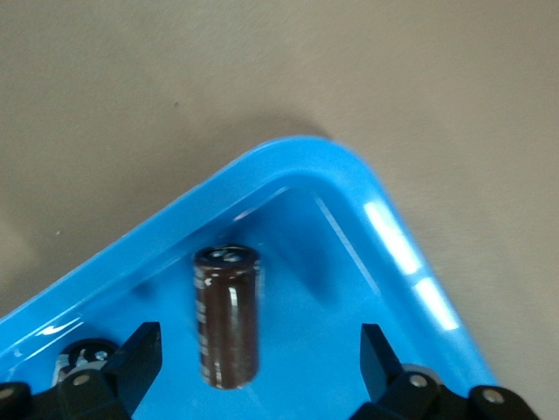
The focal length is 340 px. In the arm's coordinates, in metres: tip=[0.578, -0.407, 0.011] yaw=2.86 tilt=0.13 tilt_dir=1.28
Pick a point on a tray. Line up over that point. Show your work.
Tray: pixel (383, 227)
Spot straight below the gripper: (261, 341)
Error right in the image ~ 0.051 m
Error up in the image ~ 0.063 m
Image right, in the arm's axes = (cos(yaw), sin(yaw)) = (cos(2.86), sin(2.86)) = (-0.961, 0.278)
Image up, in the arm's axes = (-sin(yaw), cos(yaw)) = (-0.278, -0.961)
Move = error right * image right + error up * image up = 0.051 * (-0.961, 0.278) + 0.063 * (-0.278, -0.961) = (-0.067, -0.046) m
New position = tip + move = (0.578, -0.407) + (-0.067, -0.046) = (0.511, -0.453) m
Length of the move = sqrt((-0.067)**2 + (-0.046)**2) = 0.081 m
Already lined up (within 0.02 m)? 0.081 >= 0.02, so no
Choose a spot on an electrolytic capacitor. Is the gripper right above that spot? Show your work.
Electrolytic capacitor: pixel (227, 315)
Spot straight below the gripper: (261, 341)
Error right in the image ~ -0.013 m
Error up in the image ~ 0.024 m
Image right, in the arm's axes = (cos(yaw), sin(yaw)) = (cos(2.86), sin(2.86)) = (-0.961, 0.278)
Image up, in the arm's axes = (-sin(yaw), cos(yaw)) = (-0.278, -0.961)
Move = error right * image right + error up * image up = -0.013 * (-0.961, 0.278) + 0.024 * (-0.278, -0.961) = (0.006, -0.027) m
New position = tip + move = (0.578, -0.407) + (0.006, -0.027) = (0.584, -0.434) m
Length of the move = sqrt(0.006**2 + (-0.027)**2) = 0.028 m
Lined up (within 0.02 m)? 0.028 >= 0.02, so no
